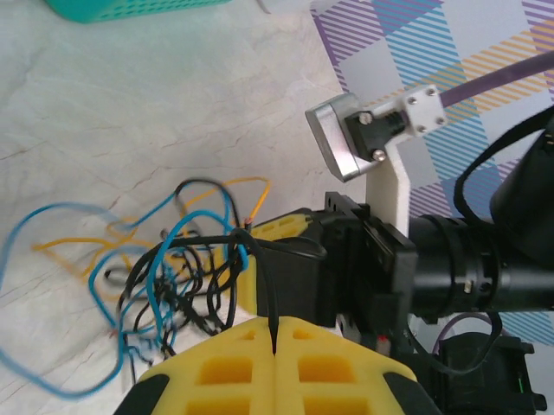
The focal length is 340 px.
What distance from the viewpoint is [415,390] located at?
0.058 metres

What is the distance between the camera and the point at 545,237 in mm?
151

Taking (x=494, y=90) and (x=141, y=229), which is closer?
(x=141, y=229)

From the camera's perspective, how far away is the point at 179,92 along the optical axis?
274mm

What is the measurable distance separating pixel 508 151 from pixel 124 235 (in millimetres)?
571

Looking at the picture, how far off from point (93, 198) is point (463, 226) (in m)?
0.213

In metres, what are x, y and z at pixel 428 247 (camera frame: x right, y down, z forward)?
(0.082, 0.020, 0.177)

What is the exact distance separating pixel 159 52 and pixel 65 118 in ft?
0.344

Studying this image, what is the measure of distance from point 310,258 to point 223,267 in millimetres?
50

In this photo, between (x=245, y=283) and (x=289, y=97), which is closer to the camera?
(x=245, y=283)

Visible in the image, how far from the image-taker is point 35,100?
0.189 metres

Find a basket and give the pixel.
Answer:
[131, 9]

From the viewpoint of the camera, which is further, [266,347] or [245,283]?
[245,283]

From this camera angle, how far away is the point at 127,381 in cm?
18.9

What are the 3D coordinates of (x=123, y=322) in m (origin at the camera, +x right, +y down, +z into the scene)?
(-0.086, 0.066, 0.196)

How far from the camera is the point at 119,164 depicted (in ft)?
0.716

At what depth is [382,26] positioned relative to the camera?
0.550 meters

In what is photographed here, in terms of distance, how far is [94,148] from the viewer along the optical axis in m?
0.209
